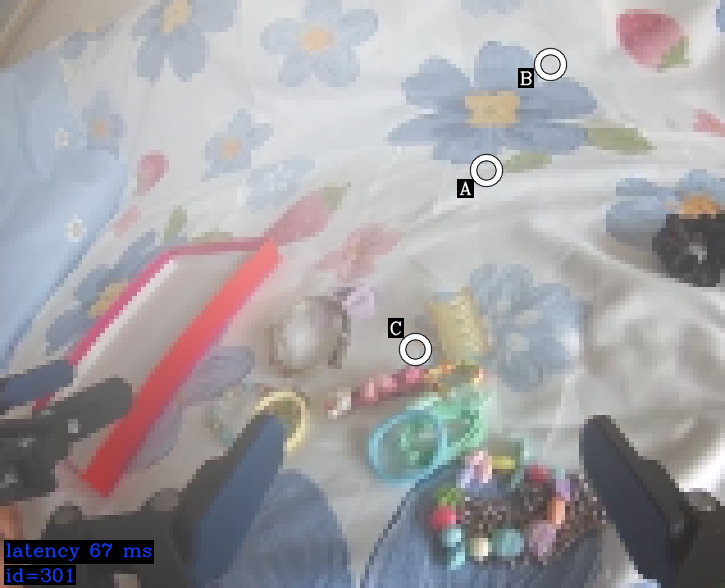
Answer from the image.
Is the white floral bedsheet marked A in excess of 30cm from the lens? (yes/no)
yes
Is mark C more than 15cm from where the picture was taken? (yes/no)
yes
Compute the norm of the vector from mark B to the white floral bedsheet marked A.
26.6cm
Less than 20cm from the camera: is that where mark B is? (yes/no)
no
